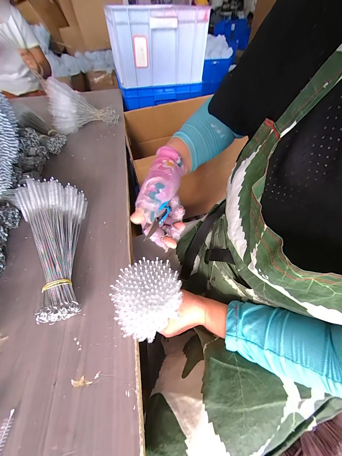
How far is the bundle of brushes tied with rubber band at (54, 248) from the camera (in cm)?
29.7
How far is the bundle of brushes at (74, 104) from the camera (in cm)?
61.3
